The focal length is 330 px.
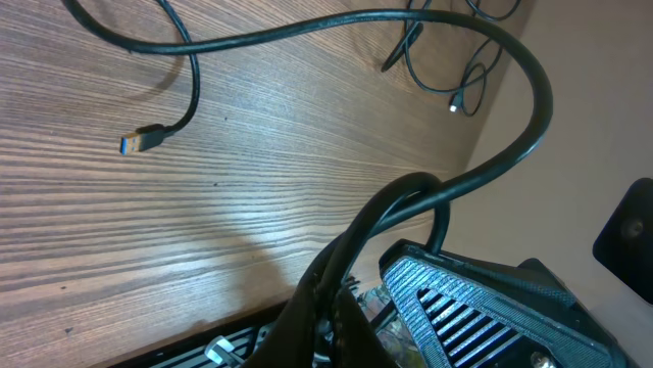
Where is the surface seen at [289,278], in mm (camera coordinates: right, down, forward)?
(-55, 135, 479)

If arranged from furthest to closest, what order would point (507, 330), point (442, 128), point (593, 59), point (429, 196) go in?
point (593, 59), point (442, 128), point (507, 330), point (429, 196)

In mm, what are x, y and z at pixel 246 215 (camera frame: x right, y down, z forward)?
(-91, 34, 372)

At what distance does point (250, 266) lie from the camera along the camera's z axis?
16.10 inches

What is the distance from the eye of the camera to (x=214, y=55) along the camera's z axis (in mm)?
277

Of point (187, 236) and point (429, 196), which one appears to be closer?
point (429, 196)

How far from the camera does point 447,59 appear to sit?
568mm

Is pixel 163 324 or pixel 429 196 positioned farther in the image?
pixel 163 324

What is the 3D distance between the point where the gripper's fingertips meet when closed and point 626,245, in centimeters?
13.2

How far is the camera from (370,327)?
6.9cm

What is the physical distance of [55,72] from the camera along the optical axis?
0.207 m

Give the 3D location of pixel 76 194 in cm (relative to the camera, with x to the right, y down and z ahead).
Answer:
(-18.5, 0.7, 24.1)

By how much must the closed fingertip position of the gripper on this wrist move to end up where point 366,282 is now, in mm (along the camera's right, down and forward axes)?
(82, 168, 590)

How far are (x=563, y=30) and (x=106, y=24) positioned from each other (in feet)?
2.920

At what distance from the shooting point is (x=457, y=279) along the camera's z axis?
123 mm

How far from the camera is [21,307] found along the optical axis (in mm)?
244

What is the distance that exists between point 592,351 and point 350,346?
0.104 m

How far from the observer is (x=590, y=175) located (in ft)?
2.337

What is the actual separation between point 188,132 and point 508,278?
260 millimetres

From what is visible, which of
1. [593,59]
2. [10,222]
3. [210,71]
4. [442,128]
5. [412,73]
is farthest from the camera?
[593,59]

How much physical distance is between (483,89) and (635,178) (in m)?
0.352

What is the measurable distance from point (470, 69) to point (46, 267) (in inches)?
27.44

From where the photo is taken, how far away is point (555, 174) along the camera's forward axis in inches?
29.58

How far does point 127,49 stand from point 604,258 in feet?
0.996

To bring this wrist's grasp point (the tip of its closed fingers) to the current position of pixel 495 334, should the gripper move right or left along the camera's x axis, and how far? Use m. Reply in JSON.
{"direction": "right", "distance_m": 0.064}

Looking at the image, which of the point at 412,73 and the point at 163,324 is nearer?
the point at 163,324

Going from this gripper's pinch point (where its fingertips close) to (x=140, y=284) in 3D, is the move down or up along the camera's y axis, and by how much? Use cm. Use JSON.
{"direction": "down", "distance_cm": 6.0}
